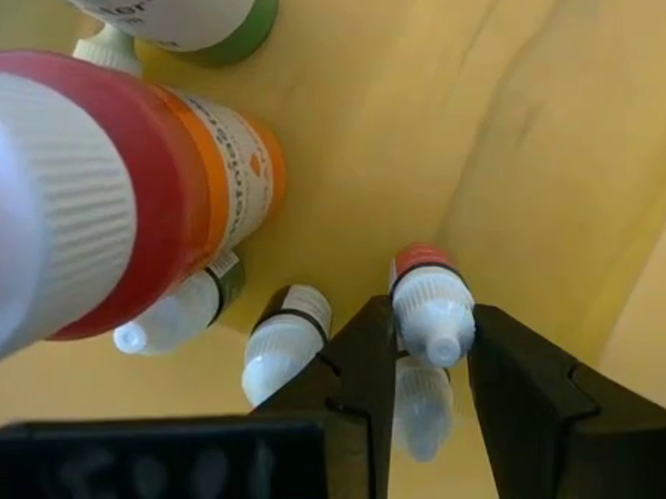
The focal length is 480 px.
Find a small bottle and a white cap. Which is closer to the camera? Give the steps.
Small bottle: at (289, 338), depth ≈ 10.4 cm
White cap: at (19, 153), depth ≈ 3.7 cm
Compare the depths: 3.7 < 10.4
Closer to the camera: white cap
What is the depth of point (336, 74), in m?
0.129
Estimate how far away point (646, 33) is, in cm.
13.2
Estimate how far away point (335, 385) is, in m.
0.065
